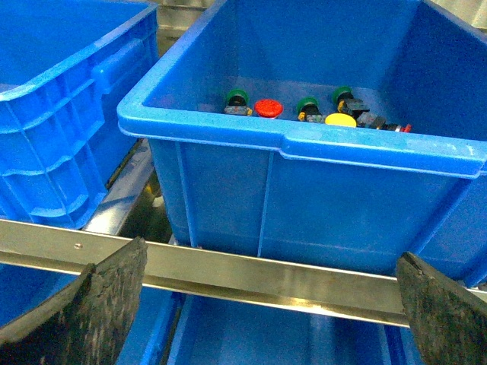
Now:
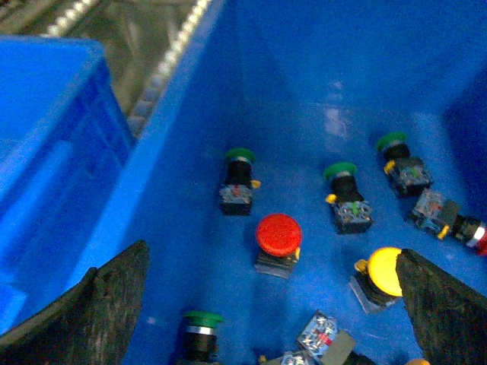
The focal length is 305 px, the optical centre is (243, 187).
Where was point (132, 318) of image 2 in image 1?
on the gripper
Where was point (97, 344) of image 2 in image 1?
on the gripper
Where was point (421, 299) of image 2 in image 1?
on the gripper
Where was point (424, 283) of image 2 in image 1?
on the gripper
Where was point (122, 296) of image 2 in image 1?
on the gripper
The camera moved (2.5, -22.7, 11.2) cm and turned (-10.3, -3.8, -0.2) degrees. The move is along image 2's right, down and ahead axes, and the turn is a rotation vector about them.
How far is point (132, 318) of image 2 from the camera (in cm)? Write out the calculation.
Same point in image 1: it moves with the camera, so can't triangulate
Estimated depth ≈ 9.0 cm
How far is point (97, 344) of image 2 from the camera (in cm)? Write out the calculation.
Same point in image 1: it moves with the camera, so can't triangulate
Estimated depth ≈ 7.3 cm
